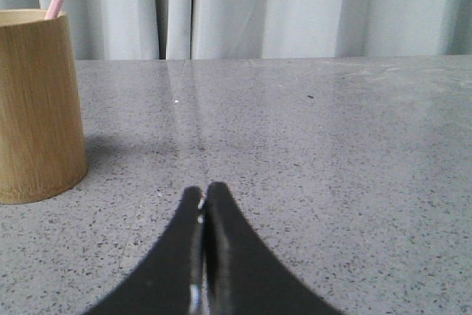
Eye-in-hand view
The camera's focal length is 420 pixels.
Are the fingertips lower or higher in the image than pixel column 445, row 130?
lower
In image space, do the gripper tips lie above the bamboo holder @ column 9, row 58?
no
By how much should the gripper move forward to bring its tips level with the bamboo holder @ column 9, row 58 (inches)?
6.4 in
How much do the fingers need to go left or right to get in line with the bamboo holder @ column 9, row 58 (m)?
0.128 m left
